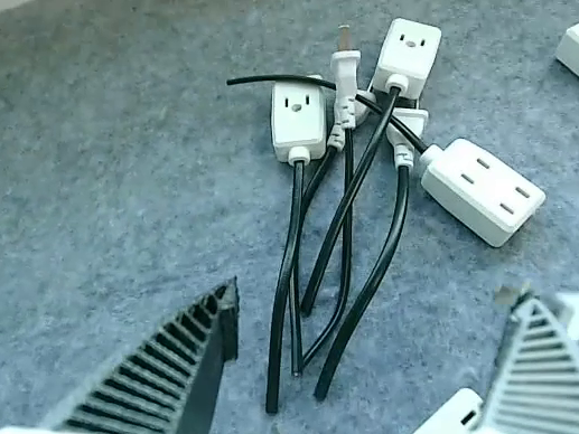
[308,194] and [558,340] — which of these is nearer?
[558,340]

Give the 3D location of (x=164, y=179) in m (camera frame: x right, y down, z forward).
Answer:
(-0.074, -0.022, 0.294)

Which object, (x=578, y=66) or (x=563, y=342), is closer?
(x=563, y=342)

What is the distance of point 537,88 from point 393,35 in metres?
0.08

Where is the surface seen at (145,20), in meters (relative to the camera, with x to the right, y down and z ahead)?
(-0.107, -0.145, 0.370)

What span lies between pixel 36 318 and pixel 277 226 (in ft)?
0.45

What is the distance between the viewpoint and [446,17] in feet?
1.07

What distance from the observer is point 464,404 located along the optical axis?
20.0 centimetres

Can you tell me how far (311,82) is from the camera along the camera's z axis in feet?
0.94

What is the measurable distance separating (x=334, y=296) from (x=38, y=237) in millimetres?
173

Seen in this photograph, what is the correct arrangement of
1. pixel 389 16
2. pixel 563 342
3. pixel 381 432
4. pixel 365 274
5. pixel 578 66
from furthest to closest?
pixel 389 16 → pixel 578 66 → pixel 365 274 → pixel 381 432 → pixel 563 342

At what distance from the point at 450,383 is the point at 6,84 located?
13.68 inches

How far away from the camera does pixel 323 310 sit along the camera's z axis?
0.24m

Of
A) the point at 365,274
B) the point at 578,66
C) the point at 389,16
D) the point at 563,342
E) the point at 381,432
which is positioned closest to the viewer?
the point at 563,342

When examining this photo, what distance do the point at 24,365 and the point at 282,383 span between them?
0.431 ft

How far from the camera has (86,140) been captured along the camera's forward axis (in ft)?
1.04

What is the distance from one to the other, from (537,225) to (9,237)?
0.28 metres

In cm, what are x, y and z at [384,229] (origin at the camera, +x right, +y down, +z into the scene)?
(4.8, 0.7, 25.9)

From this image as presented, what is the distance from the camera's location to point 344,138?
27.9cm

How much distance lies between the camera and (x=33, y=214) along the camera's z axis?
0.967 ft

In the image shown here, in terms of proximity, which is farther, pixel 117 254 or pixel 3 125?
pixel 3 125

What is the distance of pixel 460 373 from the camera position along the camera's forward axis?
0.22 meters

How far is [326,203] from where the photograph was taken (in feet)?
0.89
